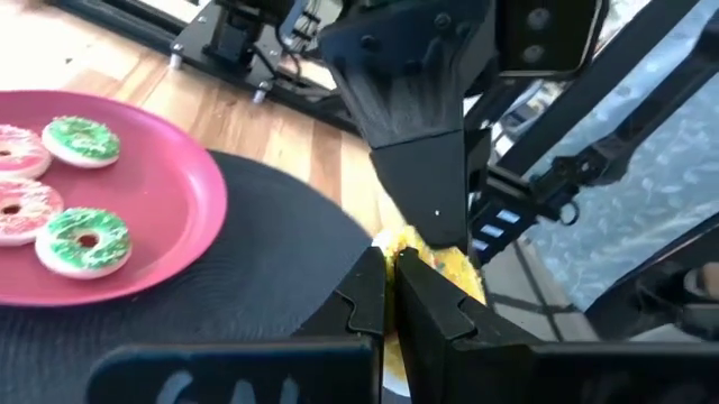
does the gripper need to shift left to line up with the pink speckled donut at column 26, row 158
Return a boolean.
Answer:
True
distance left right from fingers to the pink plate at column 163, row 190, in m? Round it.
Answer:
0.19 m left
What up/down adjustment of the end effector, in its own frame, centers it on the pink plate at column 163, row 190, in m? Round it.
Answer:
0.04 m down
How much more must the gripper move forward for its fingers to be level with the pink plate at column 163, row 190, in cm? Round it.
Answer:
21 cm
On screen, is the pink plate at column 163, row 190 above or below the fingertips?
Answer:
Above
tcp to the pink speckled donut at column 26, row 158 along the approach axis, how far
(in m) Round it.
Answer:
0.16 m
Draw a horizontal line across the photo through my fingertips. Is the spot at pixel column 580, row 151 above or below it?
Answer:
Above
